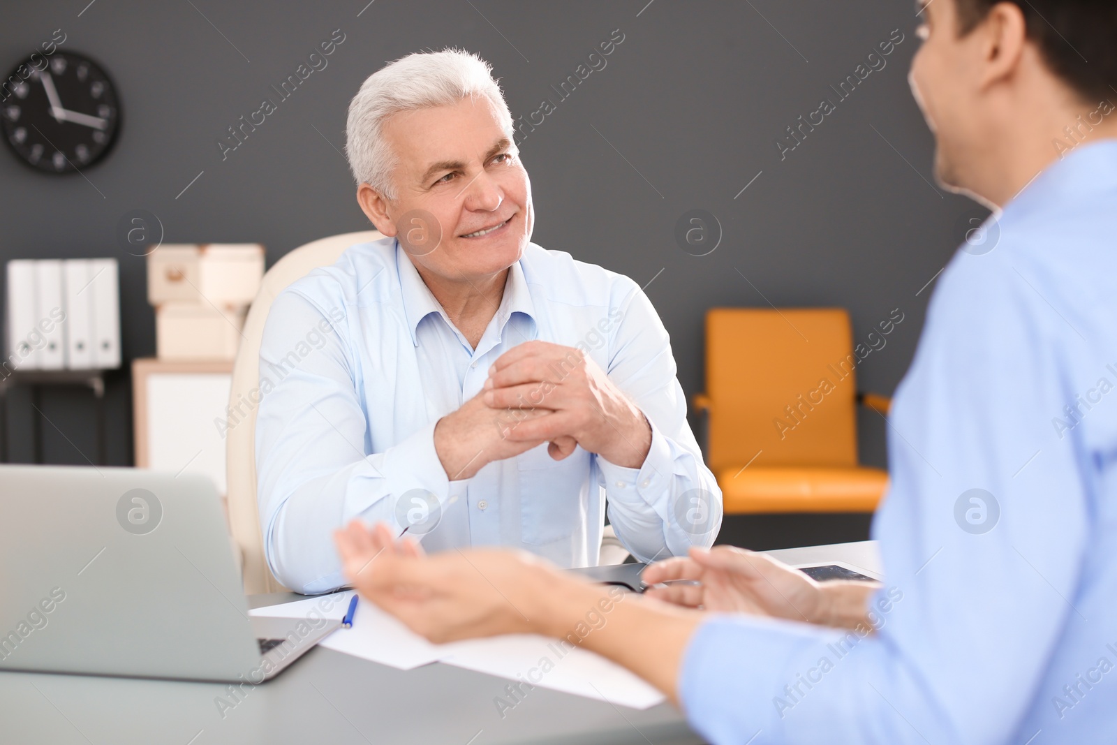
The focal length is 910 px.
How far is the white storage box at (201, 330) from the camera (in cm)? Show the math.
Edges: (156, 328), (242, 328)
Real span ≈ 33.9 cm
Span in the image = 242 - 156 = 86 px
Distance from the camera = focal length · real span / span in the image = 910 · 33.9 / 86 = 358.7 cm
